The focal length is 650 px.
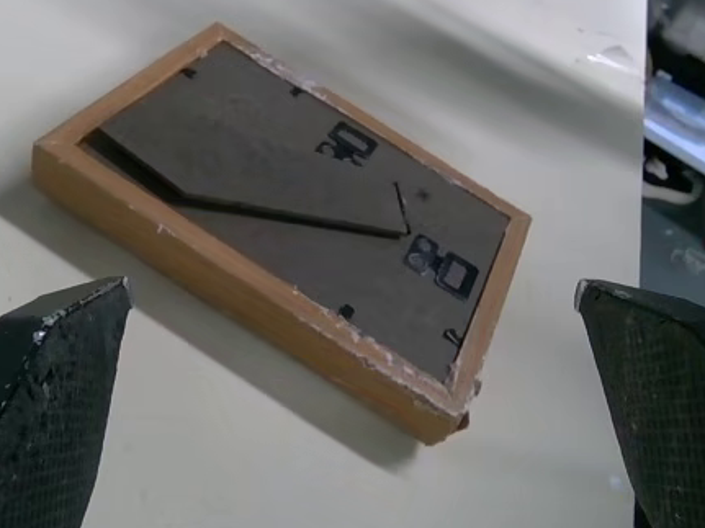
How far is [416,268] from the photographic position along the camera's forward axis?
0.774 ft

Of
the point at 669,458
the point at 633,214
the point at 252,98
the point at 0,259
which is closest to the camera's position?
the point at 669,458

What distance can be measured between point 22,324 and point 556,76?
0.43m

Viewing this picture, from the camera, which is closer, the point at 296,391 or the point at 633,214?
the point at 296,391

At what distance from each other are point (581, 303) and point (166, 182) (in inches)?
5.73

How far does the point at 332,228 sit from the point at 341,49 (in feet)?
0.54

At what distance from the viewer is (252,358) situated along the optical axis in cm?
21.2

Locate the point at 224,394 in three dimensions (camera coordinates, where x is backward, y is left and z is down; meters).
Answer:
(-0.201, 0.040, 0.041)

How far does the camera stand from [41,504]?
0.215 ft

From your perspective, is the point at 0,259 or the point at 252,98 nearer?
the point at 0,259

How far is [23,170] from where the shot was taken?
0.22 meters

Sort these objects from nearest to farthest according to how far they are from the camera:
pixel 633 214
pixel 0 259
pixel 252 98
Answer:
1. pixel 0 259
2. pixel 252 98
3. pixel 633 214

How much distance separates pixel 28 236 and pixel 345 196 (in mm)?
112

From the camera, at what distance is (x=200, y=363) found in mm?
204

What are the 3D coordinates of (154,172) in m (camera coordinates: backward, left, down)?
(-0.209, 0.065, -0.030)

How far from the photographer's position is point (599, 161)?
0.39m

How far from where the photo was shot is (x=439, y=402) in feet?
0.66

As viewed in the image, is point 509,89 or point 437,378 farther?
point 509,89

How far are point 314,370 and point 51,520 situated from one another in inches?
5.92

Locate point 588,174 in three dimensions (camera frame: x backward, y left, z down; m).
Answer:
(-0.375, -0.132, -0.051)

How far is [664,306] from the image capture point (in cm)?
8.6

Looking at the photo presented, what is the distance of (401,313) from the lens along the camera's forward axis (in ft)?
0.72

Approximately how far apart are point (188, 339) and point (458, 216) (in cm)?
12.0
